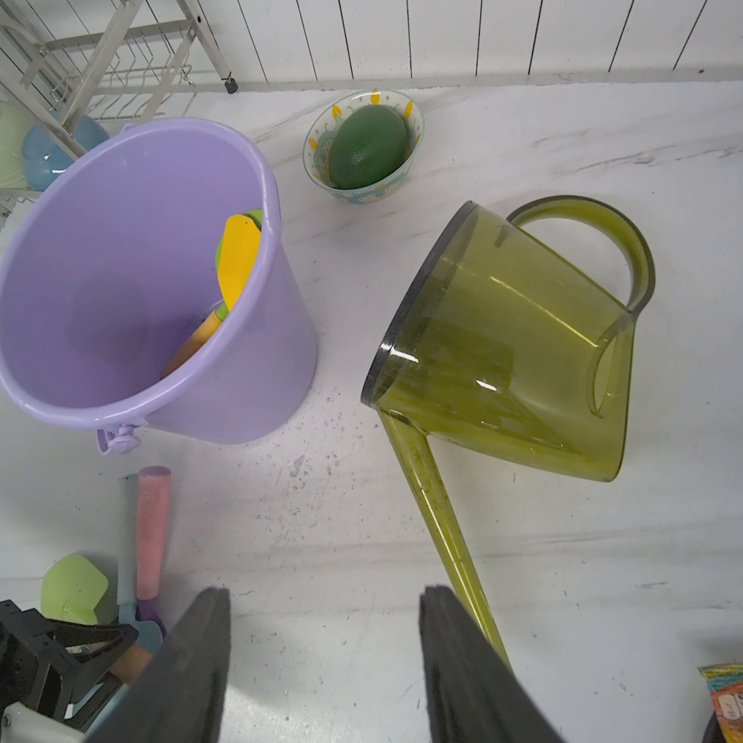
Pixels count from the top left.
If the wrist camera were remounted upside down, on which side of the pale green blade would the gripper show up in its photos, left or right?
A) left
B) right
A

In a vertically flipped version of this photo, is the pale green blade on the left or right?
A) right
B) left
B

